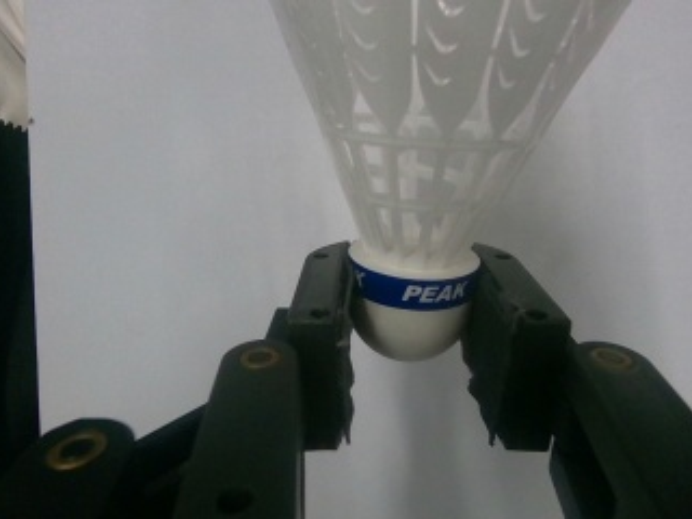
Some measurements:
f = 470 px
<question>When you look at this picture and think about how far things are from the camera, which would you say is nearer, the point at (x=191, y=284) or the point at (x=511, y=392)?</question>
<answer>The point at (x=511, y=392).</answer>
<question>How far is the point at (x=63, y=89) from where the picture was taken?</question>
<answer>Roughly 19.1 cm.</answer>
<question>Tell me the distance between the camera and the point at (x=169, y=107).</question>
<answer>Roughly 18.9 cm.</answer>
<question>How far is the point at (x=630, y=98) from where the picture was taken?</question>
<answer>Roughly 18.8 cm.</answer>
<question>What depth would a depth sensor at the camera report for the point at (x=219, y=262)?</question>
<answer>Roughly 18.4 cm.</answer>
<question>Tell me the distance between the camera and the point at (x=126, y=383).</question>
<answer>Roughly 18.0 cm.</answer>
